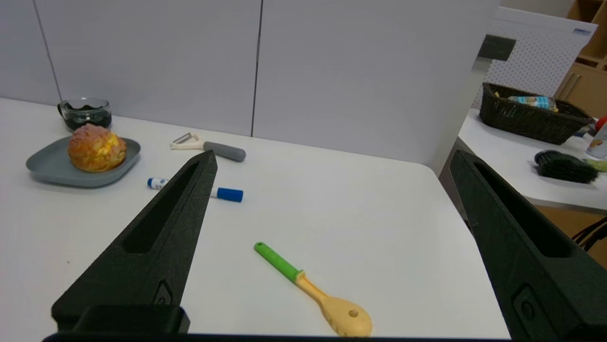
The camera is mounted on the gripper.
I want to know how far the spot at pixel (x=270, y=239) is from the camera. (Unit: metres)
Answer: About 0.421 metres.
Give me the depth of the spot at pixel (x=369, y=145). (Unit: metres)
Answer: About 0.670 metres.
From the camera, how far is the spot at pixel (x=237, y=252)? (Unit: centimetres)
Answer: About 39.3 centimetres.
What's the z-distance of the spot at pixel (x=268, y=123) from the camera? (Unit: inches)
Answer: About 25.6 inches.
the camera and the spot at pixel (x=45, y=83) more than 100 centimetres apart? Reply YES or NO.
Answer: NO.
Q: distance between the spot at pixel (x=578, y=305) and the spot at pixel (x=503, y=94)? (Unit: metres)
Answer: About 1.296 metres.
